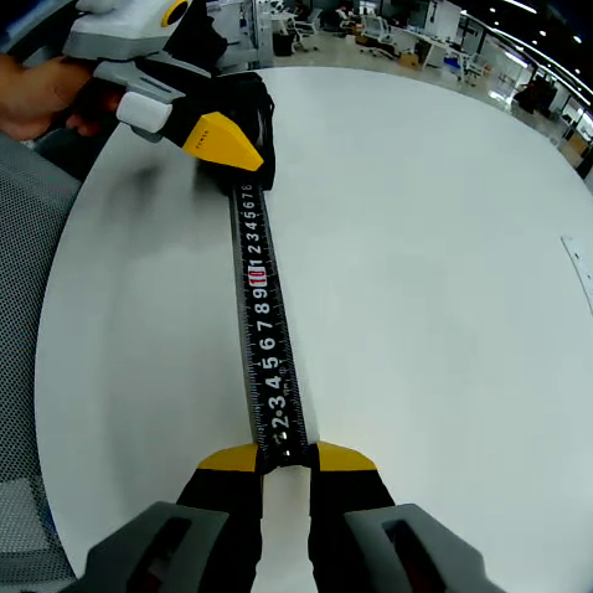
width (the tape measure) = 2.2 centimeters
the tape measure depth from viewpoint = 11.4 centimeters
